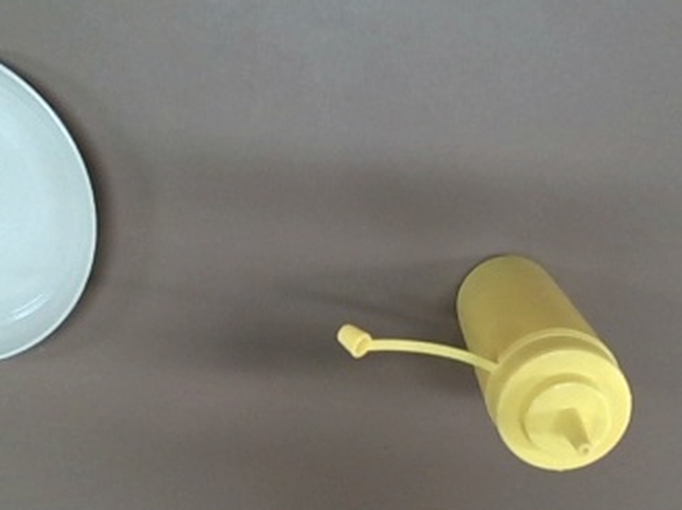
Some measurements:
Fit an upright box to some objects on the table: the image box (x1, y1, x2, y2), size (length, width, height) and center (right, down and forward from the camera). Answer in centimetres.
yellow squeeze bottle: [338, 255, 632, 471]; [12.5, 5.8, 19.2]; [6.9, 5.7, 42.5] cm

